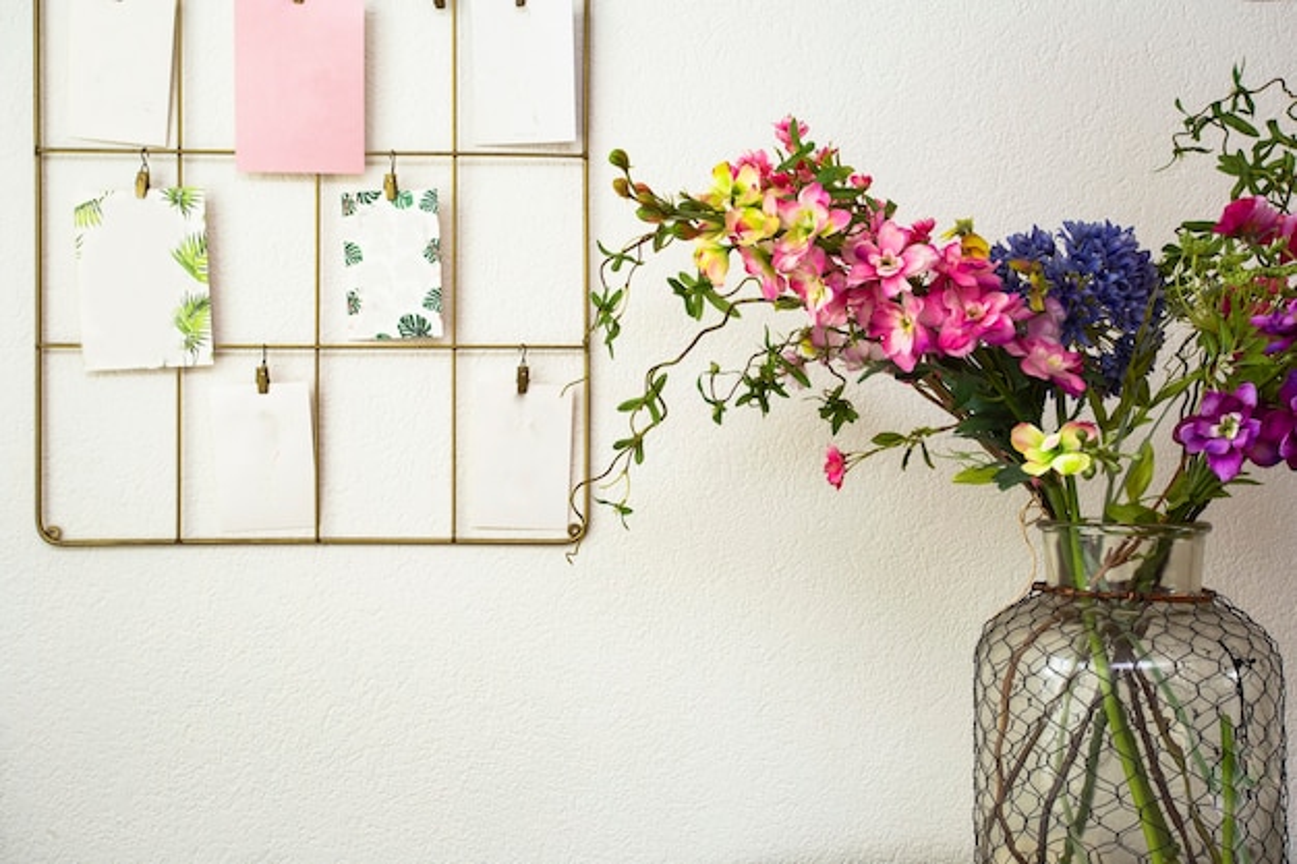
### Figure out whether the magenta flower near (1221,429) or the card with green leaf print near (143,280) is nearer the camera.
the magenta flower

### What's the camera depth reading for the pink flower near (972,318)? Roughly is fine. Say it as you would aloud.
four feet

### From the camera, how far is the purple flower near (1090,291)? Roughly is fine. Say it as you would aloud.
four feet

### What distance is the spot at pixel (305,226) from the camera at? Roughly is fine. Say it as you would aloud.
four feet

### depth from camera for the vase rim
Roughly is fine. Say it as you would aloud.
four feet

